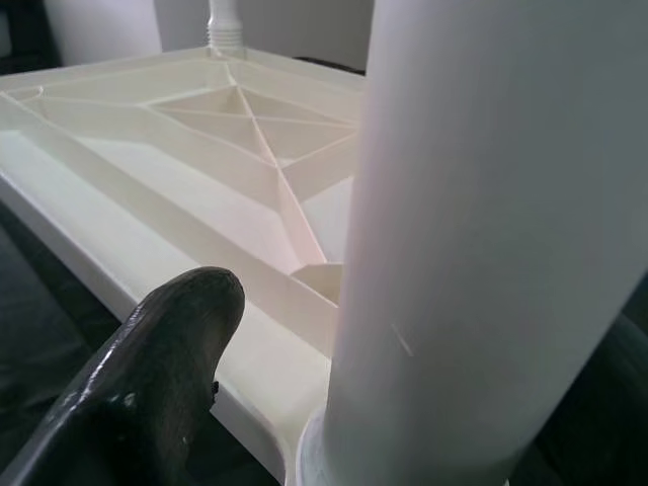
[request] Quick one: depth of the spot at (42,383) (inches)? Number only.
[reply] 7.3
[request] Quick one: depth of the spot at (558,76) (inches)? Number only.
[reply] 1.6
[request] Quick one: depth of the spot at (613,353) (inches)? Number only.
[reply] 2.3
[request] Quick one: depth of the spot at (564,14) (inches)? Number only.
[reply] 1.5
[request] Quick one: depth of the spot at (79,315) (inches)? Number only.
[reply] 8.3
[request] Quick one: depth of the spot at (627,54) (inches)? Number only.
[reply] 1.5
